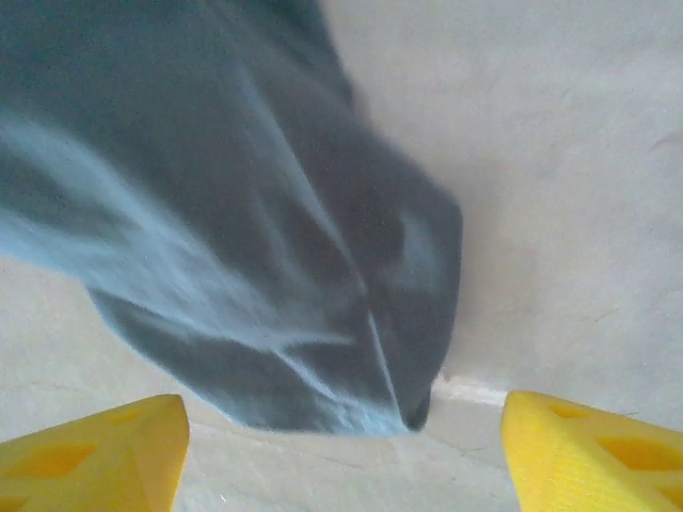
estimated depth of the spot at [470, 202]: 16 cm.
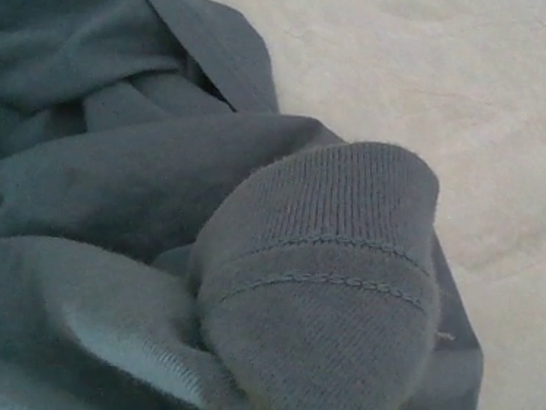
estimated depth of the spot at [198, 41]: 27 cm.
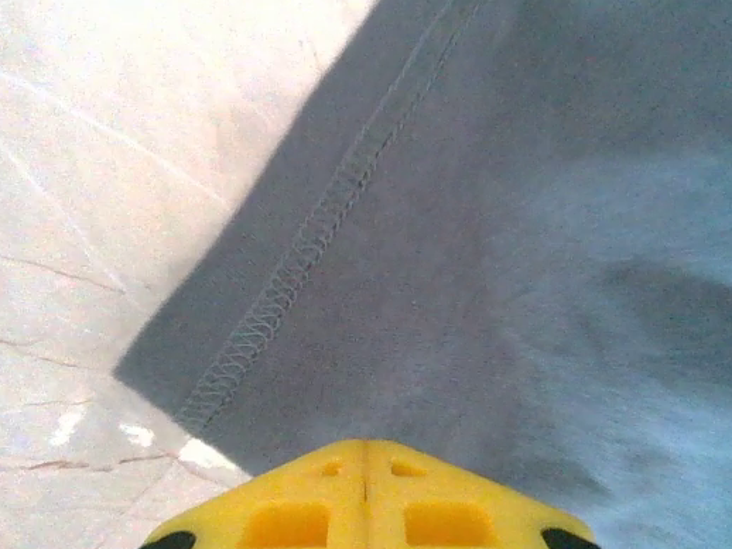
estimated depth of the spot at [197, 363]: 11 cm.
